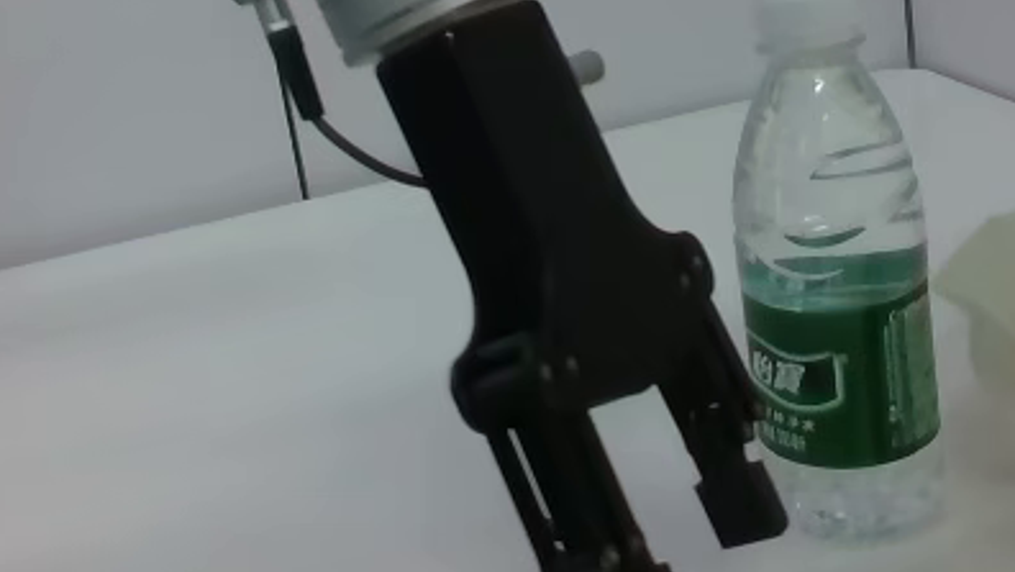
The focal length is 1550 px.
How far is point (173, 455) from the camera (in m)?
0.62
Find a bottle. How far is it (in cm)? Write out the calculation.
Position in the image: (826, 191)
Opposite edges: (740, 265), (924, 250)
Size in the image = sqrt((924 - 740)^2 + (265 - 250)^2) = 185 px
Real size: about 5.6 cm
Distance = focal length * real size / size in the image = 1550 * 5.6 / 185 = 46.9 cm
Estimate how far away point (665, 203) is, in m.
0.83
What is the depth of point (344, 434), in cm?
61.9
